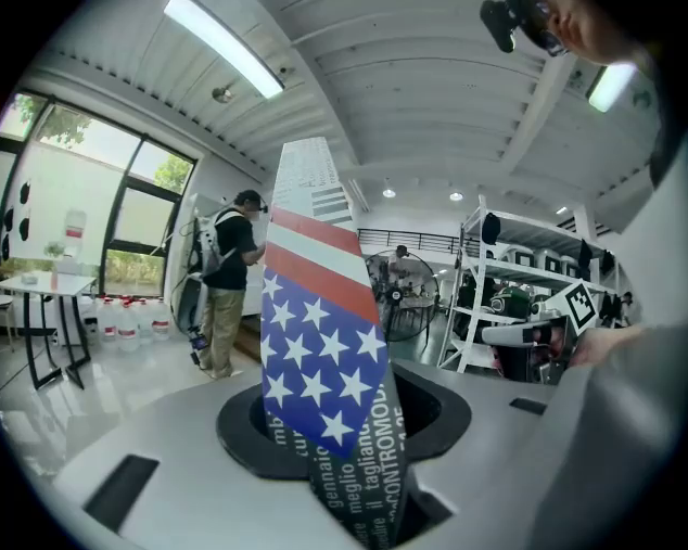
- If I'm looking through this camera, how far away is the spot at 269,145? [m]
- About 1.99 m from the camera.
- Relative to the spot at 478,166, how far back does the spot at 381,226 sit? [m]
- Around 6.07 m, I think.
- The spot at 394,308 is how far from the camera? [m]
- The spot at 394,308 sits about 1.43 m away.
